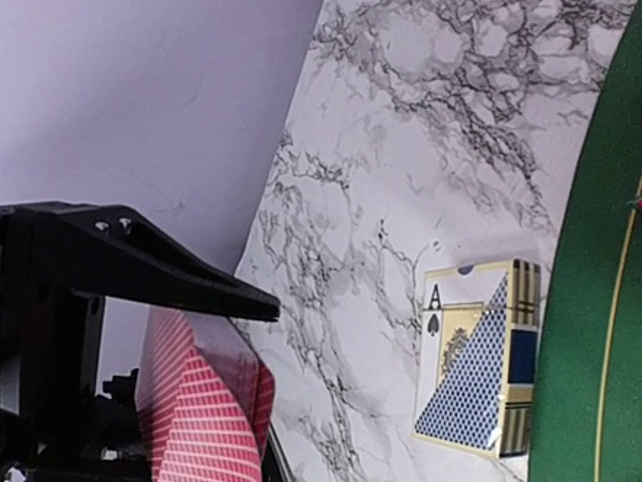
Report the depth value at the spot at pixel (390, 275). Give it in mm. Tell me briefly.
335 millimeters.
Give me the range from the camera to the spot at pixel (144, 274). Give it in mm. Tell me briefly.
Somewhere near 141 millimeters.
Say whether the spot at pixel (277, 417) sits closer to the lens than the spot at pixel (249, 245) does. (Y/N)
Y
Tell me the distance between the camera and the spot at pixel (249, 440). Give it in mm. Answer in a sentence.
I'd estimate 107 millimeters.
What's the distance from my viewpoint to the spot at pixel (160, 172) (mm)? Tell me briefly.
Looks like 580 millimeters.
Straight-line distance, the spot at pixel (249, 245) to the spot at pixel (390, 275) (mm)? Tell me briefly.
Straight line: 291 millimeters.
